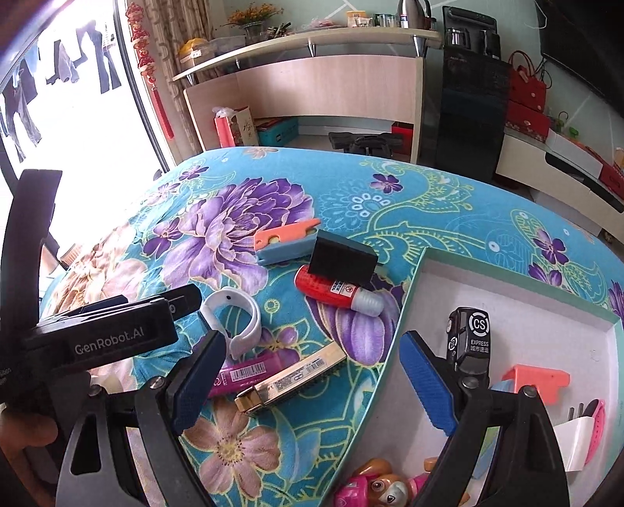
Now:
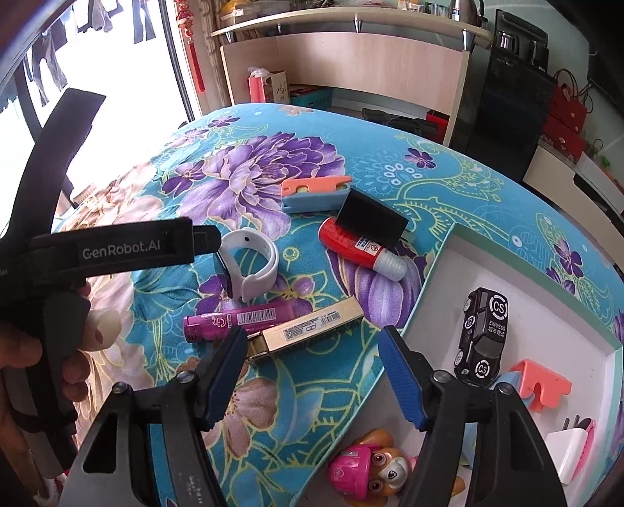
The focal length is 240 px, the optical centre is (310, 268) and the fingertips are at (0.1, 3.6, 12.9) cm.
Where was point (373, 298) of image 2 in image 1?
[355, 336]
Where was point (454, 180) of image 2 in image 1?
[423, 198]
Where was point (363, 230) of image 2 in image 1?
[336, 274]
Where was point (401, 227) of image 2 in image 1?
[373, 264]
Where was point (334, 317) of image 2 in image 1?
[318, 364]
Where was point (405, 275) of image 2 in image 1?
[384, 308]
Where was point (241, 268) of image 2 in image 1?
[227, 328]
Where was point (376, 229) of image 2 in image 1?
[348, 270]
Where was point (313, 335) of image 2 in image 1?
[302, 383]
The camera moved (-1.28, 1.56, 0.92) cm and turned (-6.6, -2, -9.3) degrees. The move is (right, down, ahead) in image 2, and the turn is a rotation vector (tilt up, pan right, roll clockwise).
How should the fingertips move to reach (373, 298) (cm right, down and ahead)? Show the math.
Match in image 1: (355, 336)
Lens distortion: small
Corrected for the turn = (355, 336) rotated by (6.6, 2, 9.3) degrees = (353, 314)
Disparity in x = 353 − 373 = -20 px
Pixels from centre = 353 − 310 = 43 px
Depth = (focal length × move right − pixels from centre × move ahead) ÷ disparity = (240 × (-1.28) − 43 × 0.92) ÷ (-20) = (-307.2 − 39.56) ÷ (-20) = -346.76 ÷ (-20) = 17.3 cm
Right of the camera = (x − centre x) × depth ÷ focal length = (373 − 310) × 17.3 ÷ 240 = 4.5 cm
Down from the camera = (y − centre y) × depth ÷ focal length = (298 − 268) × 17.3 ÷ 240 = 2.2 cm
Offset = (right, down, depth) − fingertips = (4.5, 2.2, 17.3) − (0.1, 3.6, 12.9) = (4.4, -1.4, 4.4) cm
Is that point where the fingertips would close? no
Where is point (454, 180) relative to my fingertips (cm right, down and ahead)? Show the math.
Match in image 1: (423, 198)
Lens distortion: too large to triangulate
Depth by eye ≈ 23.9 cm
Right of the camera ≈ 17.6 cm
Down from the camera ≈ -10.7 cm
Offset = (right, down, depth) − fingertips = (17.6, -10.7, 23.9) − (0.1, 3.6, 12.9) = (17.5, -14.3, 11.0) cm
Is that point where the fingertips would close? no
